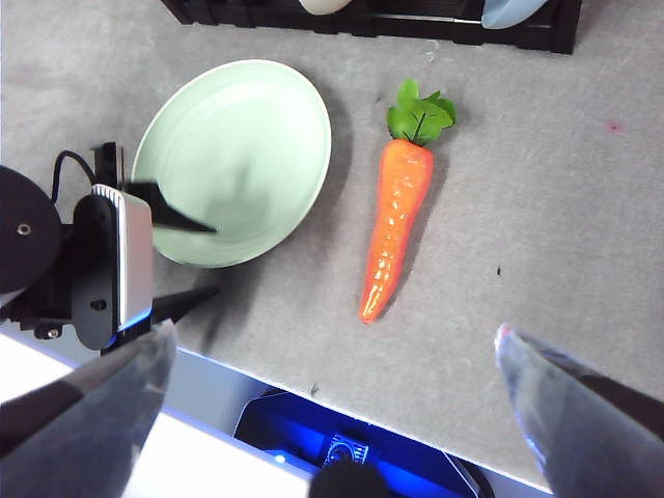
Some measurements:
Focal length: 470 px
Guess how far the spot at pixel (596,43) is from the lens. 14.3 inches
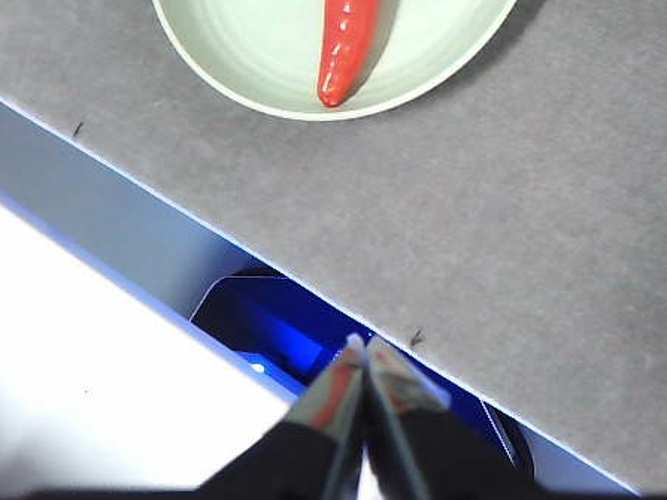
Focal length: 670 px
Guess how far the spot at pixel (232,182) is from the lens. 14.1 inches
